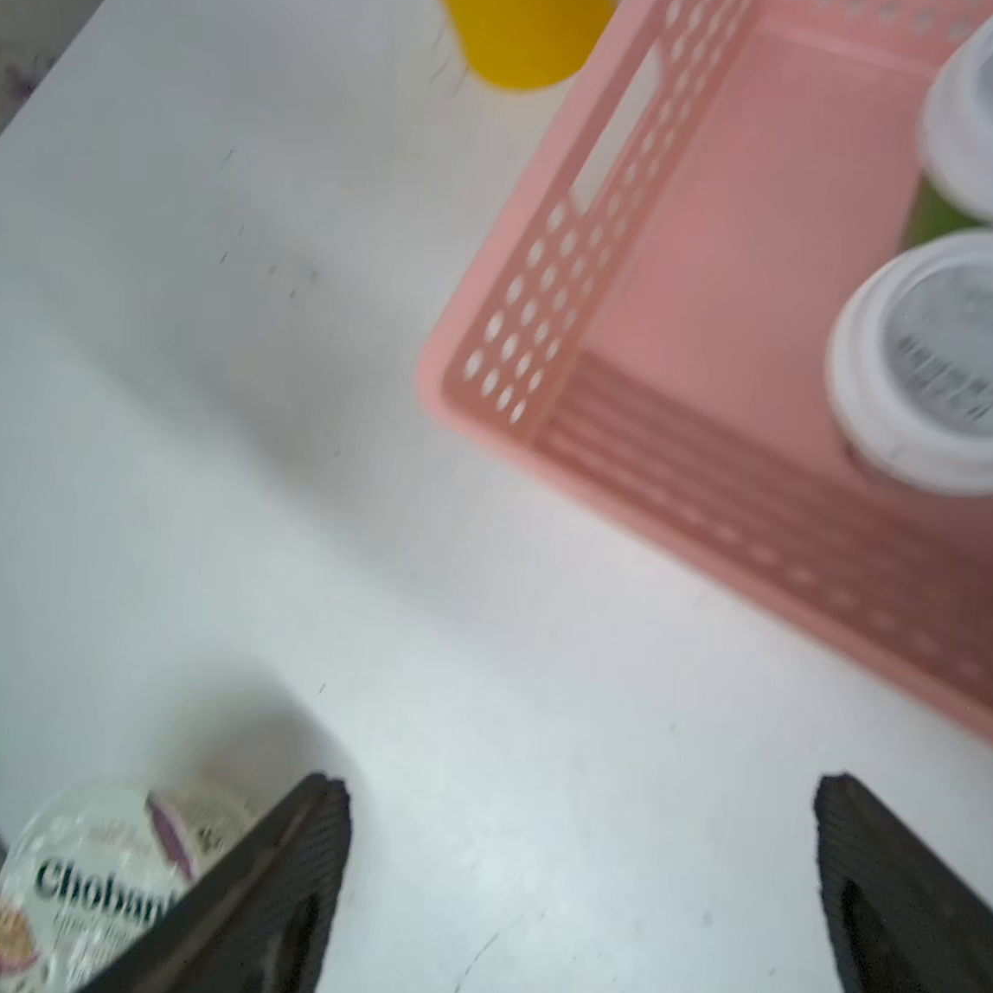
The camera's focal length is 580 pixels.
> From where the fingers are now, what move reaches the white-lidded cups at pixel (976, 360)? Give all three directions.
11.6 centimetres right, 4.2 centimetres up, 9.8 centimetres forward.
